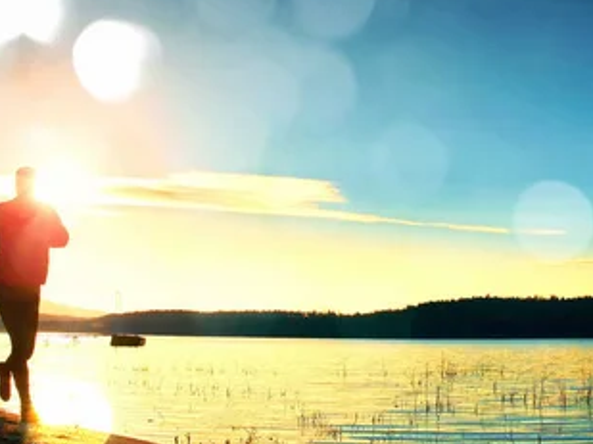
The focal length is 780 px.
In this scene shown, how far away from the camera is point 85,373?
45.1 metres

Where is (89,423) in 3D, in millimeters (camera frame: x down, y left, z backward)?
(4705, 4753, -18746)

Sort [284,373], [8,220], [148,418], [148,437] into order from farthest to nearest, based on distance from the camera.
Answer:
[284,373], [148,418], [148,437], [8,220]

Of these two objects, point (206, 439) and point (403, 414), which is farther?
point (403, 414)

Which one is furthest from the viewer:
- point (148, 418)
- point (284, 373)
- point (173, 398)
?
point (284, 373)

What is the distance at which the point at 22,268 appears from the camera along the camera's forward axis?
37.8ft

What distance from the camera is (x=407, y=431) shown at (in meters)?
19.8

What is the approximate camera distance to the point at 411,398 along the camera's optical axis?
1144 inches

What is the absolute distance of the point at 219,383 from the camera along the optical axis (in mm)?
37950

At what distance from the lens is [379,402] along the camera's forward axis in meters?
27.9

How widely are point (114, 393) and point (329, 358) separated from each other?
4034cm

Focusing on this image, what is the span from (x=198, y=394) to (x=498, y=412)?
12.4 m

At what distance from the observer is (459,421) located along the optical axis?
70.8 ft

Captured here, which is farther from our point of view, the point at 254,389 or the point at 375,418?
the point at 254,389

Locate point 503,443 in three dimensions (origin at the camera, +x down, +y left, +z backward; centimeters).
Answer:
(506, -472, -1730)

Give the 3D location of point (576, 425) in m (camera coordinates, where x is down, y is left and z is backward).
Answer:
(5.58, -7.65, -20.50)

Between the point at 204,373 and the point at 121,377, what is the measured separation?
5.74m

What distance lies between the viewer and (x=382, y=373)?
150 feet

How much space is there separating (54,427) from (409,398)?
19426 millimetres

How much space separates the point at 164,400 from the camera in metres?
28.6

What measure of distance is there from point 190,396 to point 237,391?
327cm

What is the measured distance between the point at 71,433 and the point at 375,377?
32304mm

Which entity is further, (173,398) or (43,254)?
(173,398)
